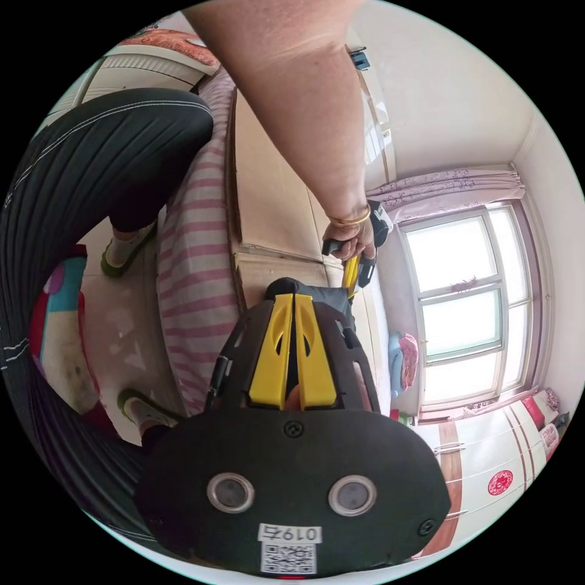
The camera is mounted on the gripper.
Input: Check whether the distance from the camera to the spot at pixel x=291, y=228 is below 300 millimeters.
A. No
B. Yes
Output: A
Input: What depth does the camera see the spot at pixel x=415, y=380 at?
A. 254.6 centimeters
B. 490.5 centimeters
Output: A
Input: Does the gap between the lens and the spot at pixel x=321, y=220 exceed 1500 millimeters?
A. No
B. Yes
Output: A
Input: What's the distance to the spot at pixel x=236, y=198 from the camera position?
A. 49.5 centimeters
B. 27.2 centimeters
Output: B
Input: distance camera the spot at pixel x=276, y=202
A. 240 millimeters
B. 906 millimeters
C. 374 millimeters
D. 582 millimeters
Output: C
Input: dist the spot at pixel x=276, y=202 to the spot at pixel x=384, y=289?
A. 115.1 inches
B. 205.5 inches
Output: A
